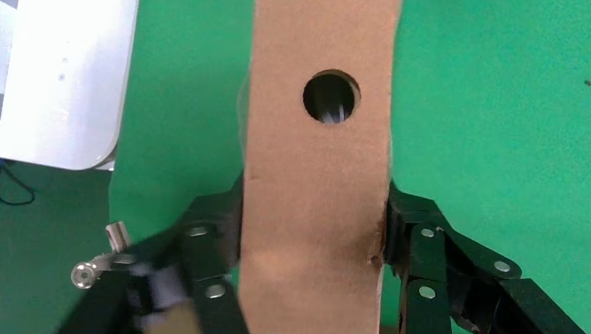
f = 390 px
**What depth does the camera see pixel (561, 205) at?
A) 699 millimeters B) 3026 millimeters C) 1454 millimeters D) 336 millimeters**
D

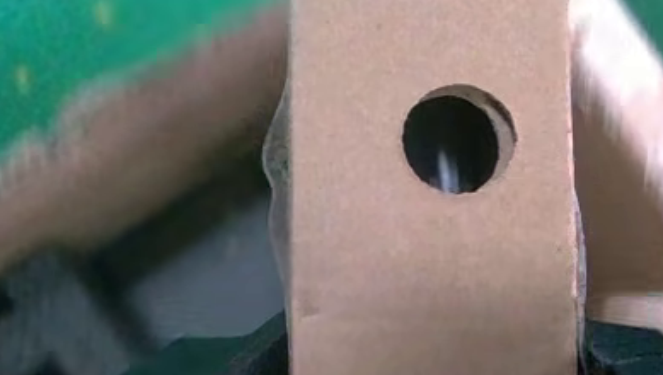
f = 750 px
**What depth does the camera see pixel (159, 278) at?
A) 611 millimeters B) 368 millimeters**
A

